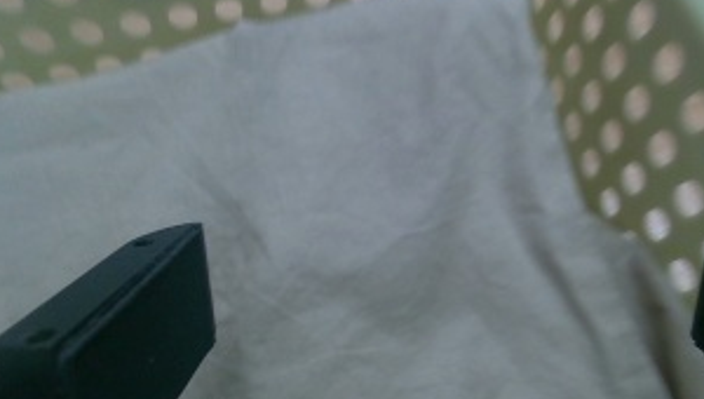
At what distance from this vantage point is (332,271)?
16.4 cm

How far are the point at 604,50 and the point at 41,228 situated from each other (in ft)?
0.636

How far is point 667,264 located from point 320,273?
10.3 cm

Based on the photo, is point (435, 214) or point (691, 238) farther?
point (435, 214)

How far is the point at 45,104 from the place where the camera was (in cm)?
19.6

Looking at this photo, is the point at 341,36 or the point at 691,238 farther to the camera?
the point at 341,36

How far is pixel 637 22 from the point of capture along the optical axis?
0.428 ft

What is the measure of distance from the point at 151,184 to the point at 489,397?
0.133 metres

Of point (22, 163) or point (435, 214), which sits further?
point (22, 163)

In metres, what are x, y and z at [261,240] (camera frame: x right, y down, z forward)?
(-0.029, 0.014, 0.171)

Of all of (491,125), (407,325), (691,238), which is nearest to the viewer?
(691,238)

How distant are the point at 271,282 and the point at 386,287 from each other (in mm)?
36

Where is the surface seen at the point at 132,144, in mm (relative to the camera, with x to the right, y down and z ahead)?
(-78, -20, 192)

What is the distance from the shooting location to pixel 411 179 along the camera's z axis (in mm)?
177

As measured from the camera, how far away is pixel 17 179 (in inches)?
7.57

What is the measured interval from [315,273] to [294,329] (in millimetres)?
18

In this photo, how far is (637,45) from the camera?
0.433 ft

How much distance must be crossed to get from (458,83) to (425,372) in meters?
0.101

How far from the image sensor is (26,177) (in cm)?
19.2

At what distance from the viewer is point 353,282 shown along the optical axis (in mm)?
162

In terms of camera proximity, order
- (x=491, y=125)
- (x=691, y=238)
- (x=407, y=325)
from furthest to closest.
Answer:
(x=491, y=125) → (x=407, y=325) → (x=691, y=238)

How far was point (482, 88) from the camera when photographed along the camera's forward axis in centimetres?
18.2

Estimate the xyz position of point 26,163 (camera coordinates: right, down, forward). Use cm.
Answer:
(-11.4, -1.3, 19.4)
